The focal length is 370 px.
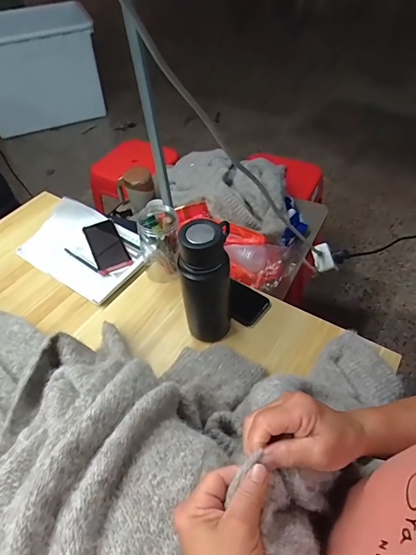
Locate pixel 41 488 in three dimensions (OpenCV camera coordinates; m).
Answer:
(-0.139, 0.176, 0.305)

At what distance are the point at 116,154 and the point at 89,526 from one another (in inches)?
54.41

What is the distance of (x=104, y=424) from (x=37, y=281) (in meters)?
0.541

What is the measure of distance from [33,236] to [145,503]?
0.748 meters

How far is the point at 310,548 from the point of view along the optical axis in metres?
0.290

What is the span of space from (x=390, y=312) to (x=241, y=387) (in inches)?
45.83

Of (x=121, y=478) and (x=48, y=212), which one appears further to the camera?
(x=48, y=212)

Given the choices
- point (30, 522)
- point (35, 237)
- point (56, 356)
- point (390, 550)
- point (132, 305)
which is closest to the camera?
point (390, 550)

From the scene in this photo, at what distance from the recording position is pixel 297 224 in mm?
1077

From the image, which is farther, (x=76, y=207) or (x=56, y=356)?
(x=76, y=207)

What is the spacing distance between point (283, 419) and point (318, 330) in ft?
1.453

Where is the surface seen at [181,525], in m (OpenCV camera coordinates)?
(-0.019, 0.182, 0.269)

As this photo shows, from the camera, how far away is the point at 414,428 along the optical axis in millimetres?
337

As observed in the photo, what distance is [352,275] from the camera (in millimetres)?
1655

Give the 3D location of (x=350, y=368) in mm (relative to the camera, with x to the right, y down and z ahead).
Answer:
(242, 154, 621)

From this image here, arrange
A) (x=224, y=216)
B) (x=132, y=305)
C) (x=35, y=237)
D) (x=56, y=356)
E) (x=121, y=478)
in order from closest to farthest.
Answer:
(x=121, y=478) < (x=56, y=356) < (x=132, y=305) < (x=35, y=237) < (x=224, y=216)

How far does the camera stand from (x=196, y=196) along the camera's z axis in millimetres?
1018

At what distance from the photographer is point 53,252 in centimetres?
86.6

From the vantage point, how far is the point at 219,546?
251mm

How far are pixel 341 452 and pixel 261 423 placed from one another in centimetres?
7.1

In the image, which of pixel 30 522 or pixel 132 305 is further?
pixel 132 305

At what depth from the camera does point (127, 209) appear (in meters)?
1.220

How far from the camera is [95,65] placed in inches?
97.82
